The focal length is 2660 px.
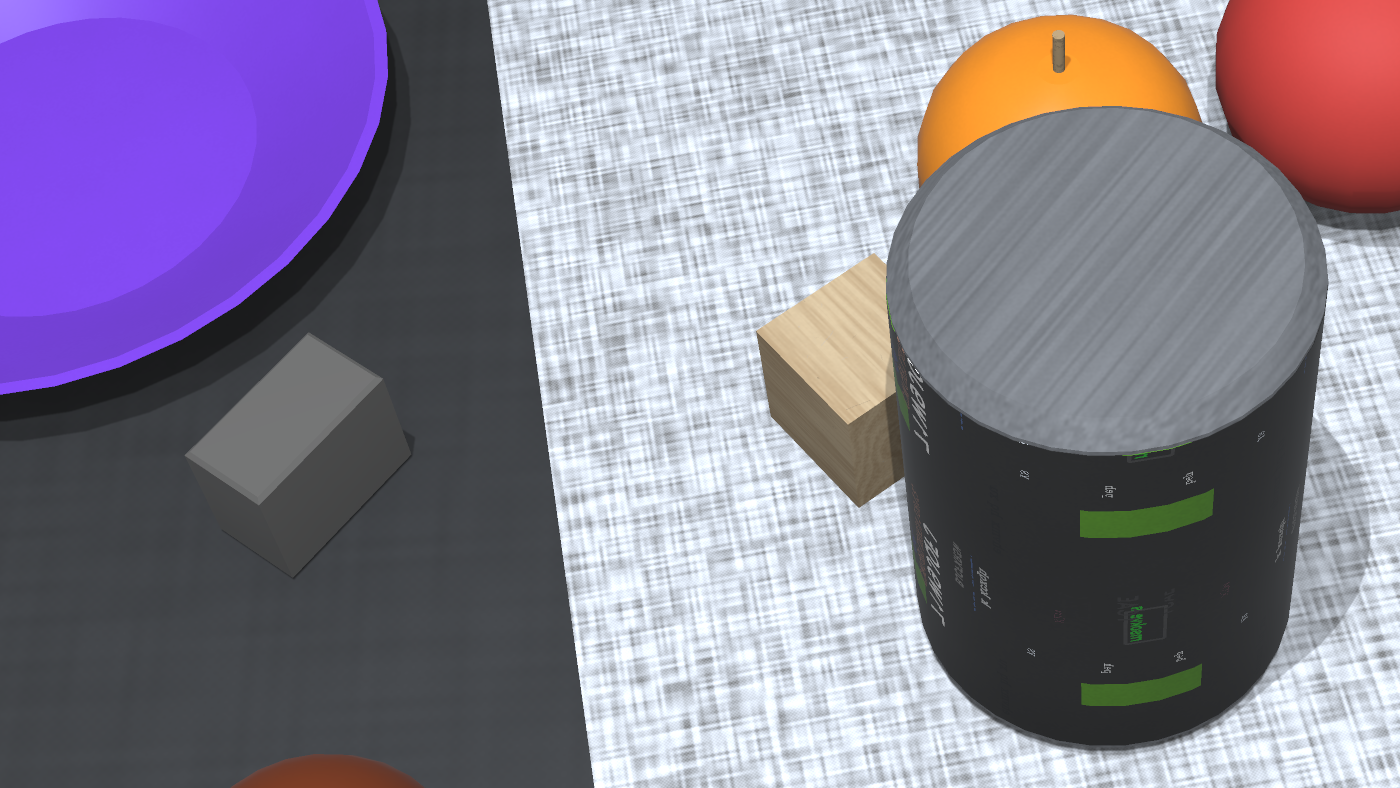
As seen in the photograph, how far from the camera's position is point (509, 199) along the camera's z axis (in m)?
0.615

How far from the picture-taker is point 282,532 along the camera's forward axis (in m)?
0.549

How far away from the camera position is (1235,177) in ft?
1.485

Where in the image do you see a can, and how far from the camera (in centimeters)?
(1106, 417), 42.7 centimeters

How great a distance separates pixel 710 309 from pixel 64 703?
0.532 ft

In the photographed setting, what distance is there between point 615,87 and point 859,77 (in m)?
0.058

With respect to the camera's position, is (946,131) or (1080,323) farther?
(946,131)

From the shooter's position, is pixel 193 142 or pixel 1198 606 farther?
pixel 193 142

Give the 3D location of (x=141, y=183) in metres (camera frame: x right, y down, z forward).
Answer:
(-0.132, -0.050, 0.626)

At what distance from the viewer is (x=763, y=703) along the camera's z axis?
530 mm

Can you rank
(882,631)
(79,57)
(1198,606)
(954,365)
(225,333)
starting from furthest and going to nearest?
(79,57), (225,333), (882,631), (1198,606), (954,365)

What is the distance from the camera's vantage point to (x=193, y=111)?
2.092ft

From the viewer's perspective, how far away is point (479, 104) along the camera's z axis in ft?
2.077

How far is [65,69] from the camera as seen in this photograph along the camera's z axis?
2.135 ft

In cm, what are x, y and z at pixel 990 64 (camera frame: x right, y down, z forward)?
(6.0, -6.8, 54.9)

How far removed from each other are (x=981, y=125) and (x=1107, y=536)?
0.405ft

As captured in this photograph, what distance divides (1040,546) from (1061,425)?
0.034 metres

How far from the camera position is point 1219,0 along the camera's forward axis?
0.623 metres
